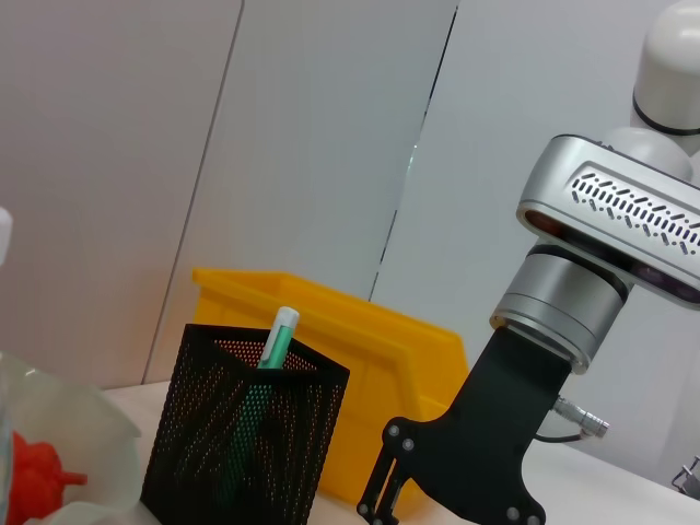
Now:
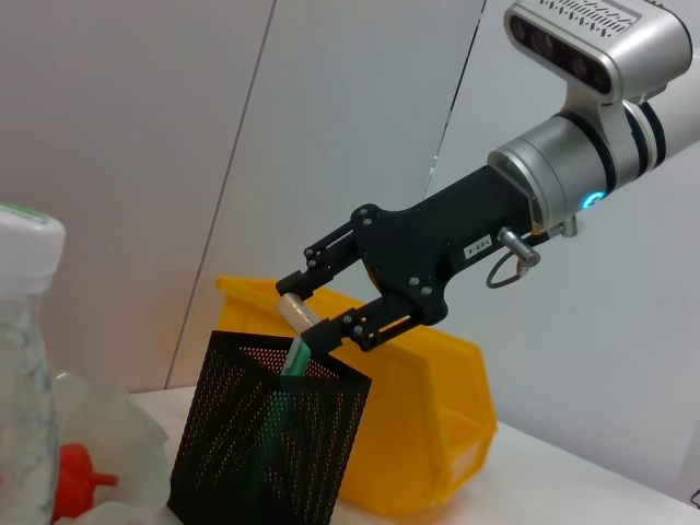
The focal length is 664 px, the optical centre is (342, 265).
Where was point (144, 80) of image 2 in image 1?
[112, 66]
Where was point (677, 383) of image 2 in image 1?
[656, 368]
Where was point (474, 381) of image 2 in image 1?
[454, 369]
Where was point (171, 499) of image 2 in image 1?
[143, 497]
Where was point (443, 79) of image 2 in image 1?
[420, 66]
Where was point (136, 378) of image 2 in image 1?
[110, 374]
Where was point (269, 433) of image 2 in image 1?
[245, 427]
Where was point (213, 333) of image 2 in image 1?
[187, 326]
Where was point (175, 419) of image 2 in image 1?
[151, 415]
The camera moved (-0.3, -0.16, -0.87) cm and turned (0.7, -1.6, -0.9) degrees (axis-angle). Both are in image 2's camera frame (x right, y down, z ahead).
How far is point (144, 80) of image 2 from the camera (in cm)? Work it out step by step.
Match in image 1: (112, 66)
Lens distortion: small
With the camera's turn undone = (112, 66) rotated by (-0.7, 1.6, 0.9) degrees = (136, 73)
Parallax in x = 136 − 144 = -8 px, too small to triangulate
Depth ≈ 47.9 cm
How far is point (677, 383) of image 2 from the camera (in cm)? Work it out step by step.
Match in image 1: (656, 368)
Lens distortion: small
With the camera's turn undone = (656, 368) rotated by (-0.7, 1.6, 0.9) degrees = (678, 383)
Parallax in x = 678 − 677 = 1 px, too small to triangulate
Depth ≈ 78.6 cm
